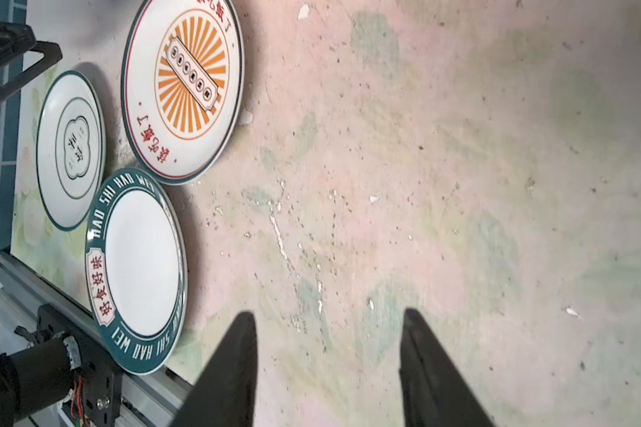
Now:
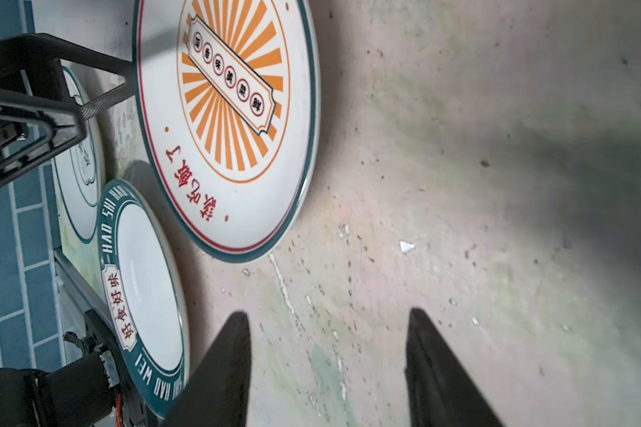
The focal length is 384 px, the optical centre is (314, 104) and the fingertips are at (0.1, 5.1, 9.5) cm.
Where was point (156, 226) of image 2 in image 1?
[165, 206]
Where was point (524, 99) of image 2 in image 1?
[443, 114]
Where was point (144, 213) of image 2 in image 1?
[149, 196]
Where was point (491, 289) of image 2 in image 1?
[419, 217]
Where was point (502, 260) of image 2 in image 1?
[426, 199]
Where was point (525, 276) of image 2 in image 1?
[437, 207]
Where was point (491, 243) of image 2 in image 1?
[421, 190]
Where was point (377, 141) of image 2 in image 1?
[360, 136]
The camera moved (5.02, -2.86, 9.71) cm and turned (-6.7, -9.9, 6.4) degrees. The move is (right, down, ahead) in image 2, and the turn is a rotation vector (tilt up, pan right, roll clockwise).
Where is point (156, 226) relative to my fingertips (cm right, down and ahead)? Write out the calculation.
Match in image 1: (165, 206)
Lens distortion: small
Corrected for the turn = (165, 206) rotated by (6.7, 9.9, -6.4) degrees = (249, 167)
Disparity in x = 249 − 156 = 93 px
Pixels from centre = 249 − 314 = -65 px
Depth = (focal length × move right − pixels from centre × move ahead) ÷ disparity = (384 × 5.02 − (-65) × 9.71) ÷ 93 = (1927.68 − (-631.15)) ÷ 93 = 2558.83 ÷ 93 = 27.5 cm
Right of the camera ≈ -11.4 cm
Down from the camera ≈ 8.1 cm
From the fingertips = (right, down, depth) − fingertips = (-11.4, 8.1, 27.5) − (0.1, 5.1, 9.5) = (-11.5, 3.0, 18.0) cm
If I closed now, would that point be between the fingertips? no
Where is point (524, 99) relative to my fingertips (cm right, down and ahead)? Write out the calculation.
Match in image 1: (443, 114)
Lens distortion: small
Corrected for the turn = (443, 114) rotated by (6.7, 9.9, -6.4) degrees = (521, 48)
Disparity in y = 48 − 99 = -51 px
Pixels from centre = 48 − 104 = -56 px
Depth = (focal length × move down − pixels from centre × move ahead) ÷ disparity = (384 × (-2.86) − (-56) × 9.71) ÷ (-51) = (-1098.24 − (-543.76)) ÷ (-51) = -554.48 ÷ (-51) = 10.9 cm
Right of the camera = (x − centre x) × depth ÷ focal length = (524 − 314) × 10.9 ÷ 384 = 6.0 cm
Down from the camera = (y − centre y) × depth ÷ focal length = (99 − 104) × 10.9 ÷ 384 = -0.1 cm
From the fingertips = (right, down, depth) − fingertips = (6.0, -0.1, 10.9) − (0.1, 5.1, 9.5) = (5.9, -5.2, 1.4) cm
If I closed now, would that point be between the fingertips? no
